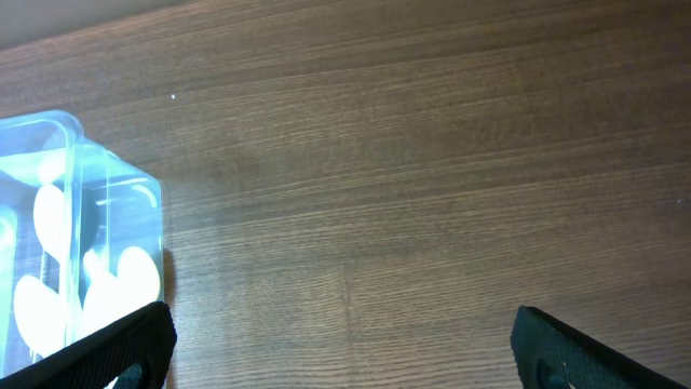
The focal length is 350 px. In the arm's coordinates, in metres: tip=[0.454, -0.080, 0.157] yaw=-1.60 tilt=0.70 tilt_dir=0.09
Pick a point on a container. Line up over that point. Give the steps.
Container: at (80, 200)
Spot straight below the gripper: (364, 301)
Gap right in the picture ≈ -0.237 m
Gap up in the picture ≈ 0.077 m
Picture right, in the arm's axes = (cos(yaw), sin(yaw)) = (cos(-1.60), sin(-1.60)) = (-0.029, -1.000)
Picture up, in the arm's axes = (-sin(yaw), cos(yaw)) = (1.000, -0.029)
Move = gap right × picture right + gap up × picture up = -0.237 × (-0.029, -1.000) + 0.077 × (1.000, -0.029) = (0.084, 0.235) m
New position = tip + move = (0.454, -0.080) + (0.084, 0.235) = (0.538, 0.155) m
Distance to move = √(0.084² + 0.235²) = 0.250 m
Already lined up (within 0.02 m)? 0.250 ≥ 0.02, so no
